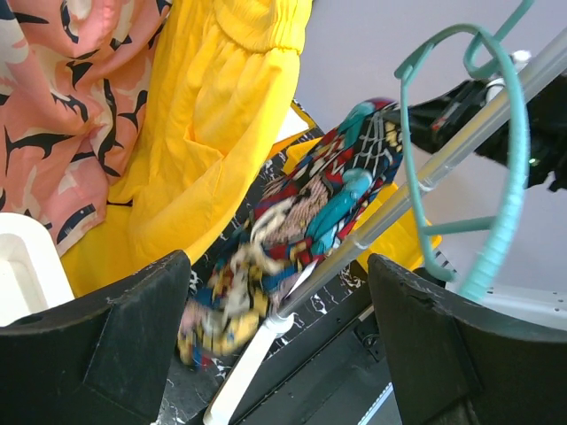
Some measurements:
From this vantage point, how far off is point x=178, y=212 in m? Number only.
0.276
Please verify whether the lens is less than 1 m from point x=153, y=106.
yes
Point x=350, y=403 closer than 0.23 m to the lens?
no
